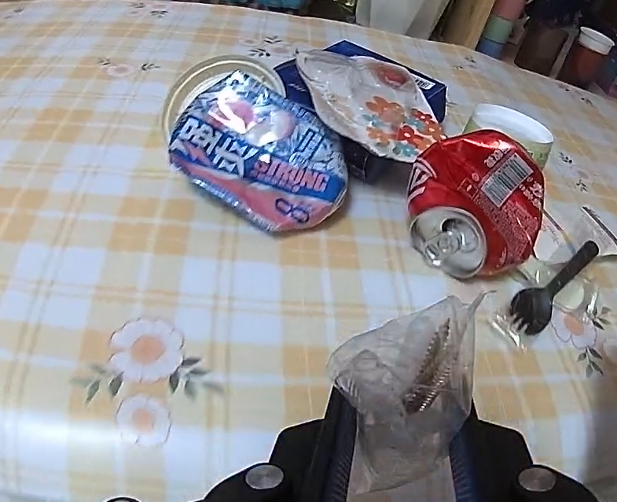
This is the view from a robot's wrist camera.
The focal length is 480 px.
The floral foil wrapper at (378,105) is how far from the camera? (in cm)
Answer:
around 34.5 cm
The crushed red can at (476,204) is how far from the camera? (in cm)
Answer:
around 27.7 cm
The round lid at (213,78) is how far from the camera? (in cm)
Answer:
around 33.0 cm
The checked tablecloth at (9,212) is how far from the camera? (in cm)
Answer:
around 27.5 cm
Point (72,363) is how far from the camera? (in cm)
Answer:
around 21.7 cm
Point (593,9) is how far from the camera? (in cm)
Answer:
around 85.1 cm
